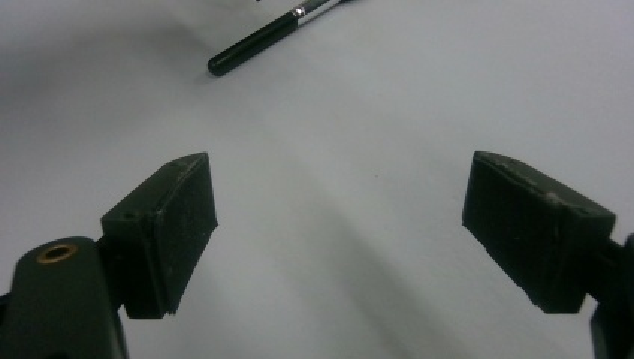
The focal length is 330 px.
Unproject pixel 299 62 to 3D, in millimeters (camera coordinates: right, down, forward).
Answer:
(-12, -82, 227)

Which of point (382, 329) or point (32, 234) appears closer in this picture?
point (382, 329)

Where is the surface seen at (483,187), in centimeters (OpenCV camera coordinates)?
(4.6, 0.2, 8.9)

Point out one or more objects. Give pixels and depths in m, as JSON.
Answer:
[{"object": "brush handle", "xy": [257, 39], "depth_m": 0.228}]

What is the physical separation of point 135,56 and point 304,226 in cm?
19.2

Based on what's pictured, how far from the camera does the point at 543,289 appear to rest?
7.3 centimetres

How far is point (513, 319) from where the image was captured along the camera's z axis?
0.131 metres

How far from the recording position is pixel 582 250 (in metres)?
0.067

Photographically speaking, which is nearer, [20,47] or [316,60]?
[316,60]

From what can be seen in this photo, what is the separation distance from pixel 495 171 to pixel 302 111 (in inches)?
5.36

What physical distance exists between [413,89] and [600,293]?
161 millimetres

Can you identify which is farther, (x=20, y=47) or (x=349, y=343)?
(x=20, y=47)

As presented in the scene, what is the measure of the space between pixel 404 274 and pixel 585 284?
3.15 inches

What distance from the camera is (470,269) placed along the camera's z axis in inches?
5.64

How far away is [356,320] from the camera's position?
0.447ft

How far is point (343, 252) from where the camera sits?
15.3 cm

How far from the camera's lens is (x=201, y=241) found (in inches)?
3.63

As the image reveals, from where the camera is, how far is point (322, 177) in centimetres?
17.6
